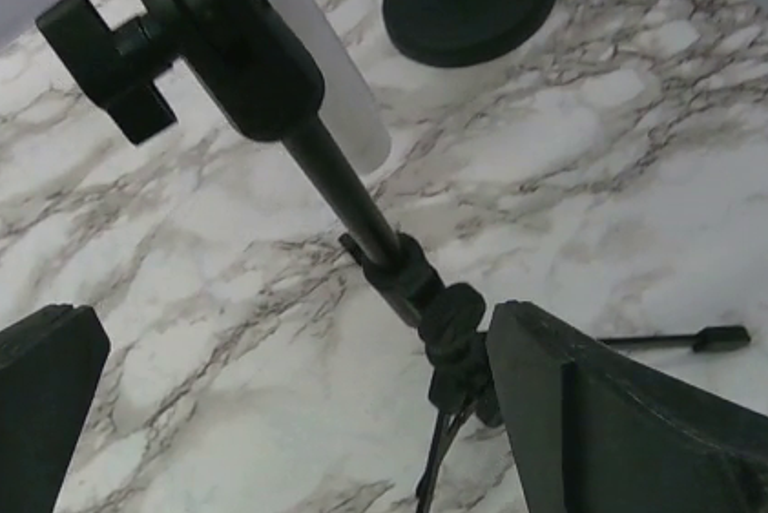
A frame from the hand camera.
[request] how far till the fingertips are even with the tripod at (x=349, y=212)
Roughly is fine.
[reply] 4 centimeters
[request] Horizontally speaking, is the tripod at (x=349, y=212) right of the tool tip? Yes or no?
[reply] yes
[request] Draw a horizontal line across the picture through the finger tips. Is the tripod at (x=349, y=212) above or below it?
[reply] above
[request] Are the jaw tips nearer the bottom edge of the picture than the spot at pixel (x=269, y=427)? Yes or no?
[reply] no
